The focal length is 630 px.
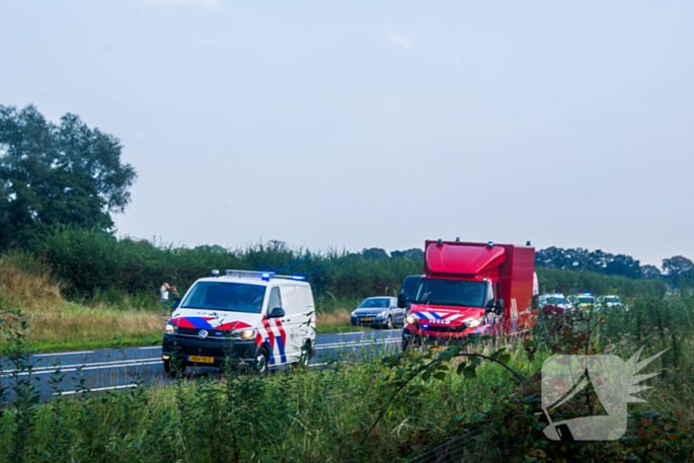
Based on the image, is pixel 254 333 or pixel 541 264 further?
pixel 541 264

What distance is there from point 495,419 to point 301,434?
1.71 meters

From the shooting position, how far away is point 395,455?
447 cm

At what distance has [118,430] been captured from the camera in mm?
4773

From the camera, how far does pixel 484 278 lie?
1470cm

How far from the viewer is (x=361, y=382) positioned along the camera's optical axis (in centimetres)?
665

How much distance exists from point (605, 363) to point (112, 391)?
429 cm

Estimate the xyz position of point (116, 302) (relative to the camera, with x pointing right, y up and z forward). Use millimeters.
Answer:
(-9717, -2986, 26555)

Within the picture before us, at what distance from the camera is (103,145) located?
186 feet

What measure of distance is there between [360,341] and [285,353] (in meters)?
3.95

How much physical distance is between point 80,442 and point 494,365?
15.4 ft

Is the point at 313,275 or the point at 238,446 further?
the point at 313,275

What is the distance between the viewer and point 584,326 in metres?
6.99

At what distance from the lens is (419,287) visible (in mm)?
15012

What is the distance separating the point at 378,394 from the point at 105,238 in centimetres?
2668

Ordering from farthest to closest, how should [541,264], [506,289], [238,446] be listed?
[541,264]
[506,289]
[238,446]

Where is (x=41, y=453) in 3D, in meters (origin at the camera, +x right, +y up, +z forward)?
(-2.18, -1.58, 4.50)

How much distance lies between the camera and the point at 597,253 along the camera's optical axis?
221 feet

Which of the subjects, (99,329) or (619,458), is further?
(99,329)

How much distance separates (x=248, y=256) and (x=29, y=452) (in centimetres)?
3043

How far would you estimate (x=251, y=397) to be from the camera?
5.40 meters

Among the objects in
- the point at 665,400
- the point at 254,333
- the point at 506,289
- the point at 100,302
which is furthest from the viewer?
the point at 100,302

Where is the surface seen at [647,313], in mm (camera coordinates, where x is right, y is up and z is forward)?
(4774, -1303, 10035)
